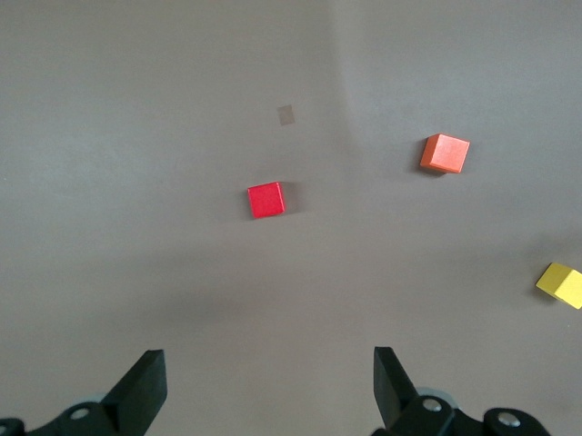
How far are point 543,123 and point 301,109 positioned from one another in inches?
15.52

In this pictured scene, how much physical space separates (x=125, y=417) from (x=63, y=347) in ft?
2.136

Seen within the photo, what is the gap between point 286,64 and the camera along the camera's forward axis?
1.851 feet

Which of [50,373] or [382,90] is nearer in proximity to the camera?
[382,90]

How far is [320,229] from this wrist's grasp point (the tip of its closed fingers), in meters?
0.439

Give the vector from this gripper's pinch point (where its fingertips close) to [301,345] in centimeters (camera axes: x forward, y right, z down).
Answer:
(45.8, 2.3, 15.6)

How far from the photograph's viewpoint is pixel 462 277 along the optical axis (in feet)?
1.974

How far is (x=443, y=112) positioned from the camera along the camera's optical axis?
569mm

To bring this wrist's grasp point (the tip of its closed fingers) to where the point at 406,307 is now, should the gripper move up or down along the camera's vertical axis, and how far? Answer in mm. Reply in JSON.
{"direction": "down", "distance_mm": 86}

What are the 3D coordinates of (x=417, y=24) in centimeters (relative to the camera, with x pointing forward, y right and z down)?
(55.2, 19.6, -31.4)

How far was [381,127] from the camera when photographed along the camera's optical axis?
0.574 meters

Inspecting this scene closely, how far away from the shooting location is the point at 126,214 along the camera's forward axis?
0.600m

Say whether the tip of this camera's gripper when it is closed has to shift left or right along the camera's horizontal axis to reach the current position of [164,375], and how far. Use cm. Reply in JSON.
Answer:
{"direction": "left", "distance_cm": 4.9}

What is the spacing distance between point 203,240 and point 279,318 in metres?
0.190

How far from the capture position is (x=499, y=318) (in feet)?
1.998

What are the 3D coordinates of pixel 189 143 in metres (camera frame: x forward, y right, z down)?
(0.583, -0.173, -0.130)

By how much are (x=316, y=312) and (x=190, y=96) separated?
42.0 centimetres

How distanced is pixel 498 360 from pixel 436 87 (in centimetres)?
48.3

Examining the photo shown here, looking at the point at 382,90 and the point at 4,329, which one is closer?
the point at 382,90

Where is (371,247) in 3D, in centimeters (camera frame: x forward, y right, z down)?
(59.8, 13.1, 4.3)

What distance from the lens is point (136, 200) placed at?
59.7 centimetres

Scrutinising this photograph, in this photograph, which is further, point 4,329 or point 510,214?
point 4,329

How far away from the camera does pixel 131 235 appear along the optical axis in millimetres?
604

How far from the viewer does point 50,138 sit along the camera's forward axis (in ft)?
1.925

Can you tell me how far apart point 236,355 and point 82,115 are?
48.8 cm
